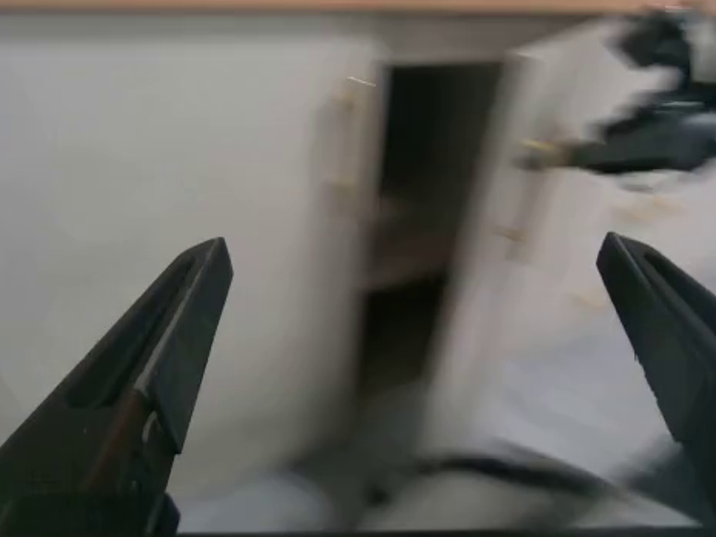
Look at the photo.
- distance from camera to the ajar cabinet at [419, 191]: 59.1 cm
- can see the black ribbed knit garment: no
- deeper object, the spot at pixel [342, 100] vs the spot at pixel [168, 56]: the spot at pixel [342, 100]
